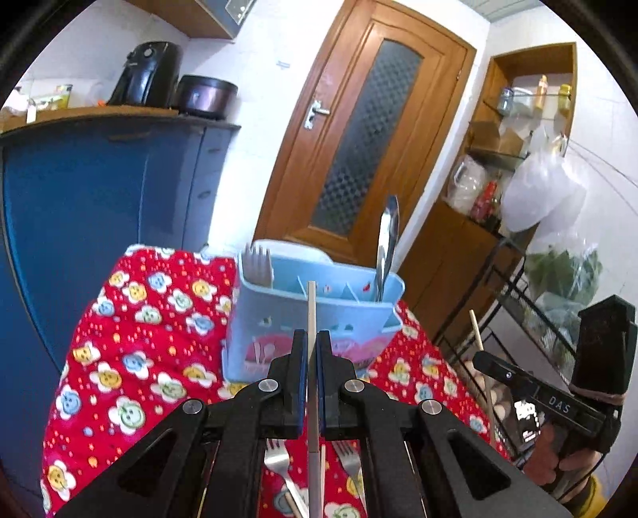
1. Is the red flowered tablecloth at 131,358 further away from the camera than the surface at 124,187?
No
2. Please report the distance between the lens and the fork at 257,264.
8.9 inches
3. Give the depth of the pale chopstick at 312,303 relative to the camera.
5.5 inches
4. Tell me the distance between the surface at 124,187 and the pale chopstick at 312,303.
25.7 inches
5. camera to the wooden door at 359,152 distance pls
49.4 inches
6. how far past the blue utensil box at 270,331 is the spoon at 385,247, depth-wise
3.0 inches
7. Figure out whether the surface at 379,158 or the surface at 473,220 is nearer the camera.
The surface at 473,220
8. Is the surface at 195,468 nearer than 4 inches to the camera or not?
Yes
